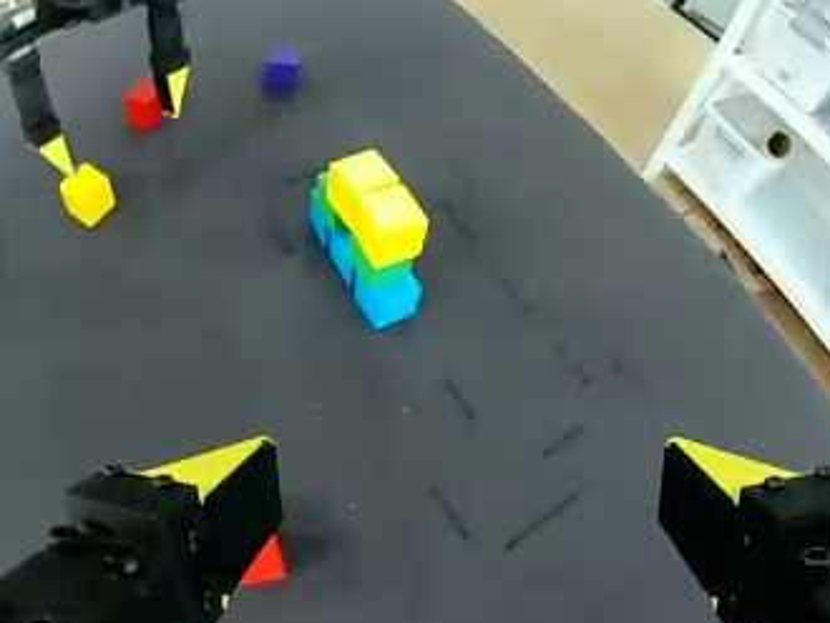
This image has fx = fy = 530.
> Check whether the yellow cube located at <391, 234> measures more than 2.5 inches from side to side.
Nope
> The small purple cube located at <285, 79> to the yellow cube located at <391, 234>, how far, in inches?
Around 10.6 inches
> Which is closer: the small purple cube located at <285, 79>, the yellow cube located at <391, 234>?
The yellow cube
